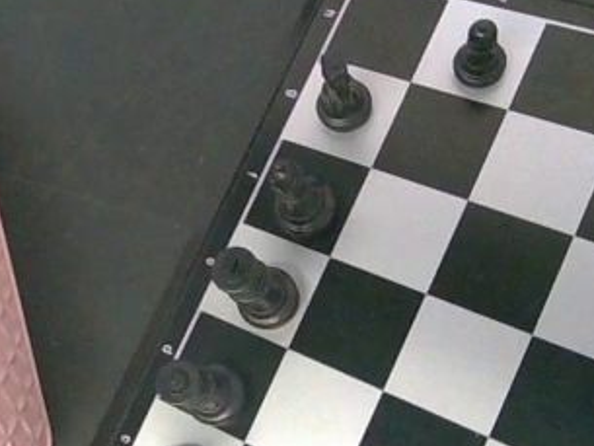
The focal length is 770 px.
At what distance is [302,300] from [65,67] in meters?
0.147

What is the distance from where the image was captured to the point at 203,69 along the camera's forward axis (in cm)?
29.2

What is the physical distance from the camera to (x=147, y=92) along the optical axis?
294 millimetres

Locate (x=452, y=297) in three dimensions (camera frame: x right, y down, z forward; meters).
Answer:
(0.045, 0.022, 0.229)

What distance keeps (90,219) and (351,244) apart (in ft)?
0.337

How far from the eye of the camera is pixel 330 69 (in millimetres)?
229

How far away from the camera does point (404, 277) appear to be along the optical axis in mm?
234

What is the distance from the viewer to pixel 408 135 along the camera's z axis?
0.818ft

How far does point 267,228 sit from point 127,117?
8.3 cm

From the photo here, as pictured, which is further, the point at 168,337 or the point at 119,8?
the point at 119,8

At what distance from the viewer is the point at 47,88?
0.305 meters

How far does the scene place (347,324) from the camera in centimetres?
23.3

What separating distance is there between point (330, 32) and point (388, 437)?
136 millimetres

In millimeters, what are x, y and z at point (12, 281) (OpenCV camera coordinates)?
(-107, 22, 276)

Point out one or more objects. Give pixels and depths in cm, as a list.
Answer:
- glossy checked board [530,310]: 22.4 cm

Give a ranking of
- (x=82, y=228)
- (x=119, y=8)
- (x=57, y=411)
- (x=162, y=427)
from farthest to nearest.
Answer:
(x=119, y=8) > (x=82, y=228) > (x=57, y=411) > (x=162, y=427)

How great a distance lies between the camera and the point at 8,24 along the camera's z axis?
321 millimetres

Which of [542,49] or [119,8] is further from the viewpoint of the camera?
[119,8]
